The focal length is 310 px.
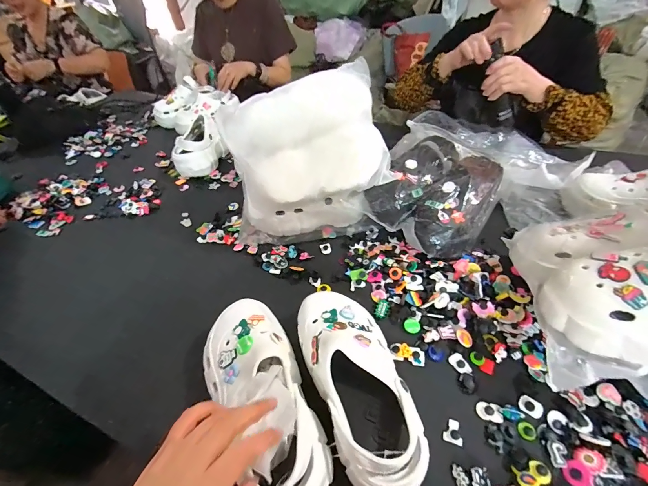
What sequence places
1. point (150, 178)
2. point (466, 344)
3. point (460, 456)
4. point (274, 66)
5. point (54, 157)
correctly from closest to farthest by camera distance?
point (460, 456) < point (466, 344) < point (150, 178) < point (54, 157) < point (274, 66)

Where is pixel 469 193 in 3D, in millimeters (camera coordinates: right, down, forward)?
(268, -91, 572)

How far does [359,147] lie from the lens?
0.560 meters

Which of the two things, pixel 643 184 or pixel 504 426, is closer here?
pixel 504 426

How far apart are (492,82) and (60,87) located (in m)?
2.066

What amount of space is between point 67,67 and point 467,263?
2053 mm

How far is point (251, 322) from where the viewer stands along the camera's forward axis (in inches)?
16.23

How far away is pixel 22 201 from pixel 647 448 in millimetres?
1249

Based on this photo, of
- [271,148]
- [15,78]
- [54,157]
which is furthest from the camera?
[15,78]

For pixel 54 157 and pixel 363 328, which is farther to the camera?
pixel 54 157

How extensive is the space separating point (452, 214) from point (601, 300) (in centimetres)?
25.6

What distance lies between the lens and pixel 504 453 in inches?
14.44

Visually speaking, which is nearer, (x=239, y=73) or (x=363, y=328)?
(x=363, y=328)

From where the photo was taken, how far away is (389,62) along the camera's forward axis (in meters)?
2.120

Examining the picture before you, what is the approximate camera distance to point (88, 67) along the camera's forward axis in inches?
64.62

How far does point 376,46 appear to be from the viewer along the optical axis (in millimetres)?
2493

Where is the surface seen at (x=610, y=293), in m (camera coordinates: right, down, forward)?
(0.314, 0.055, 0.341)

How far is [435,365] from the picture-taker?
1.474ft

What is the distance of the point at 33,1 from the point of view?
1.466m

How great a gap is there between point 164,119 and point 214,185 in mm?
429

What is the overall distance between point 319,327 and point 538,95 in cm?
78.8

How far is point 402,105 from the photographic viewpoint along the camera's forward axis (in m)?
0.994

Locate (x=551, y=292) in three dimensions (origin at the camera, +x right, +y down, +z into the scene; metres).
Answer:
(0.285, 0.063, 0.389)
